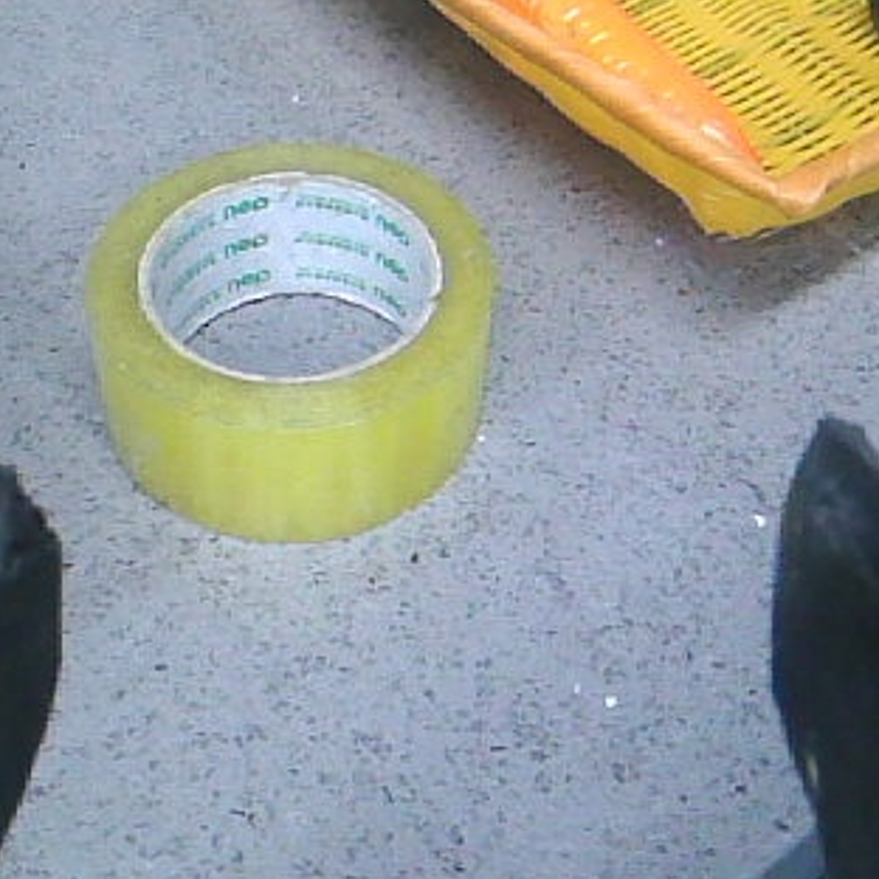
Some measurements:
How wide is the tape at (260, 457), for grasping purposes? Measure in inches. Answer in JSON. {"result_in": 4.0}
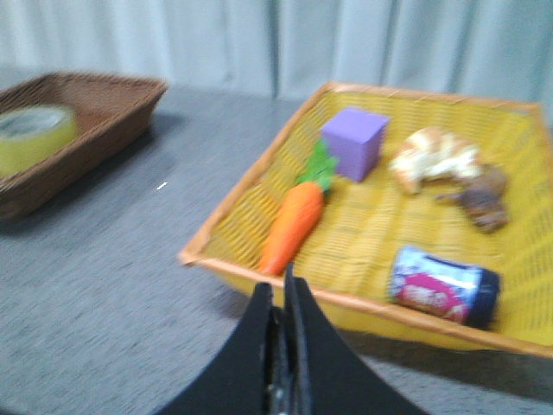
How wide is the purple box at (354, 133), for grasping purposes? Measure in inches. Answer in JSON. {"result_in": 2.9}
